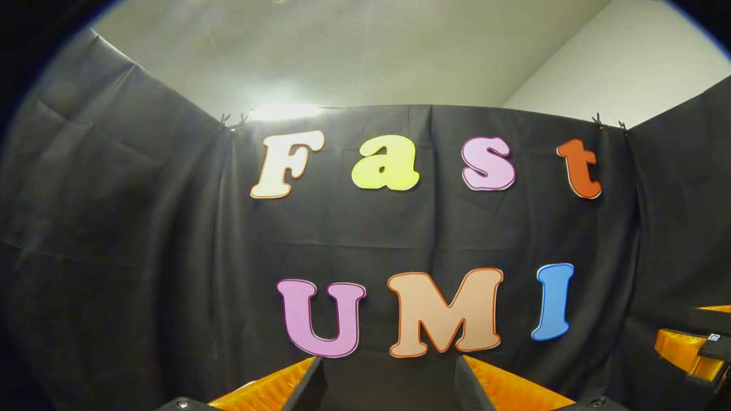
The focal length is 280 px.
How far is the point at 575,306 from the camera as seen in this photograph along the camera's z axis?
2.047 ft

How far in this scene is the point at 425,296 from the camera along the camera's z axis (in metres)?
0.696

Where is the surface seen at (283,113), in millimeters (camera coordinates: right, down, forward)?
(-391, -502, 1173)

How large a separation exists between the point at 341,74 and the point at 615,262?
2303mm

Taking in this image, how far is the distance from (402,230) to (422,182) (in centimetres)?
18.4

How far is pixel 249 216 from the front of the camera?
0.914 meters

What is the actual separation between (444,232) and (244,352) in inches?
33.49

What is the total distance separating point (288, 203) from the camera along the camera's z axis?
0.894m

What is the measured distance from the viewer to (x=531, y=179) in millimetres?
762

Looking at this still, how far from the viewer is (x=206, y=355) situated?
0.717 metres

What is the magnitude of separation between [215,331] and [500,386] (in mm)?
1032

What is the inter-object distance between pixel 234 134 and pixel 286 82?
1.234 m

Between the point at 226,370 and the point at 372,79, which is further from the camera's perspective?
the point at 372,79

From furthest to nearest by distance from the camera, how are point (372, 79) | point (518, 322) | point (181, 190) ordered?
point (372, 79), point (181, 190), point (518, 322)

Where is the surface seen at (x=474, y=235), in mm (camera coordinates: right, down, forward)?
(319, 95, 741)

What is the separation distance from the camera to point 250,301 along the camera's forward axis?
815 millimetres

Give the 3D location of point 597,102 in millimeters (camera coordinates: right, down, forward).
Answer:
(1076, -628, 842)

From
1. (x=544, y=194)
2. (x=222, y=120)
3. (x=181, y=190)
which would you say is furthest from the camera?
(x=222, y=120)

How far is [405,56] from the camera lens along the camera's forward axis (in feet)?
6.022

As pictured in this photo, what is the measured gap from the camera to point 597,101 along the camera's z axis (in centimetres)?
84.1

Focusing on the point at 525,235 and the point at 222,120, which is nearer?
the point at 525,235

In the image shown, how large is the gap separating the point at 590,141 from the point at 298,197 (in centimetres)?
114.6
